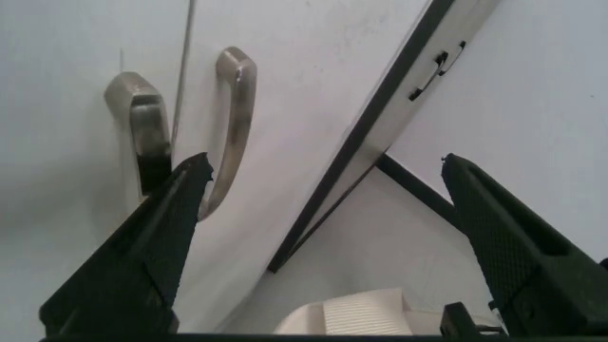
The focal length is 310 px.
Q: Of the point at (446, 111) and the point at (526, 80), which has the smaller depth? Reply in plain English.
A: The point at (526, 80).
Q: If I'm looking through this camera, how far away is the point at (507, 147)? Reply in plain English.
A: 969 millimeters or so.
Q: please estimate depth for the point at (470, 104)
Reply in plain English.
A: Close to 967 millimeters.
